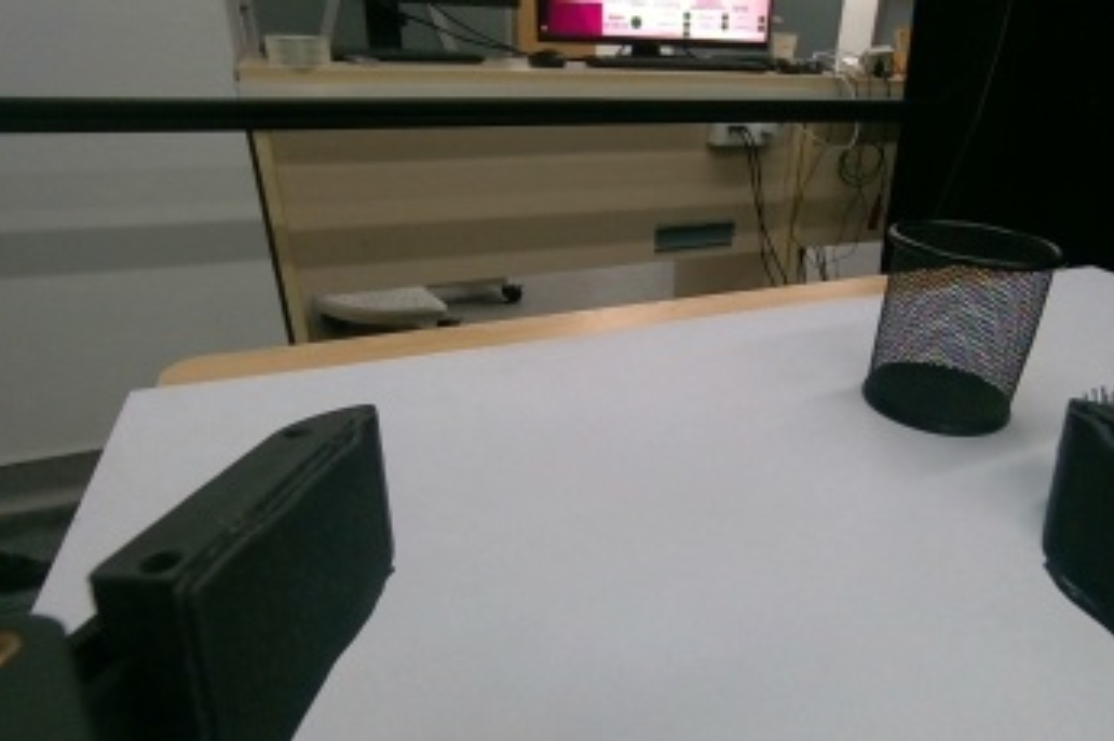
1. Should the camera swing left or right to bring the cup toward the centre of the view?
right
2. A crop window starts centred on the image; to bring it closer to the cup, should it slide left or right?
right
